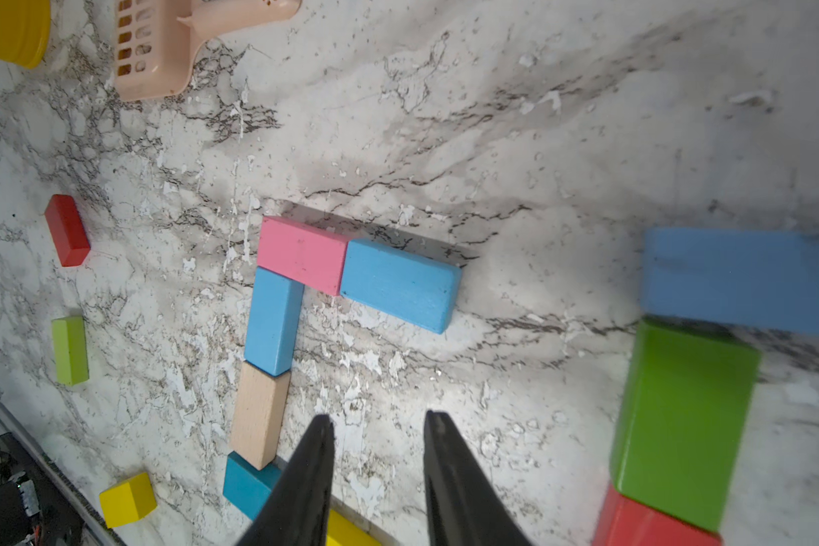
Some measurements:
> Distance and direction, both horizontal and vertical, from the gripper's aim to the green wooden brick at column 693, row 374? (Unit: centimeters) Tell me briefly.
Just 10.8 cm right and 0.0 cm up.
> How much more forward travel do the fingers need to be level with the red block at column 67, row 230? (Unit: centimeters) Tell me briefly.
Roughly 22.1 cm ahead of the tips.
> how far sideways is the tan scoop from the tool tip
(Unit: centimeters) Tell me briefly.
Roughly 14.1 cm left.
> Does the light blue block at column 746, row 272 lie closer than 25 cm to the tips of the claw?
Yep
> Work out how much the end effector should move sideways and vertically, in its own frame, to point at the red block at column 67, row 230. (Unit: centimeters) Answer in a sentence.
You'd move 28.7 cm left and 4.1 cm down.
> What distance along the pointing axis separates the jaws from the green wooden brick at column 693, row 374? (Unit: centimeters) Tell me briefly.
Around 2.1 cm to go.
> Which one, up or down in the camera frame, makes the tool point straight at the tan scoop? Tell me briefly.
Up, in its own frame.
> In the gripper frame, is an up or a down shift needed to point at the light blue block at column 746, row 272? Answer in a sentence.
Go up.
